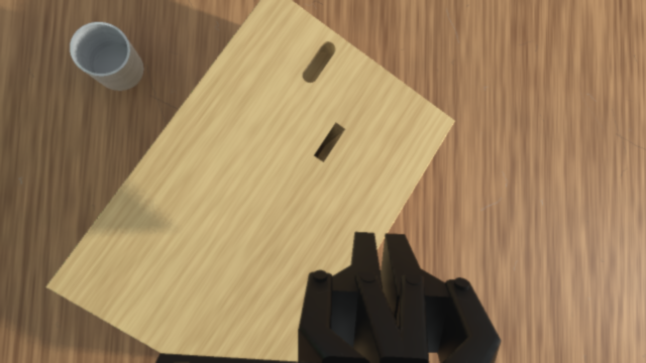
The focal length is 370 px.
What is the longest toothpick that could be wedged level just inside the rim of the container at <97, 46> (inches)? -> 1.1
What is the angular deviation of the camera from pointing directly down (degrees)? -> 11
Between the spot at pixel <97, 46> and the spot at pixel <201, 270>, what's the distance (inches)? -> 6.1
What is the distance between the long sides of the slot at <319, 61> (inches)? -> 0.3
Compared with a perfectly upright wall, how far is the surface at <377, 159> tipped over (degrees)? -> 90
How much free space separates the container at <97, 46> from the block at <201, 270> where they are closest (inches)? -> 1.8
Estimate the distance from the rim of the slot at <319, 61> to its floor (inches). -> 0.6
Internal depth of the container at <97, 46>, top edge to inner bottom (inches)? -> 1.0
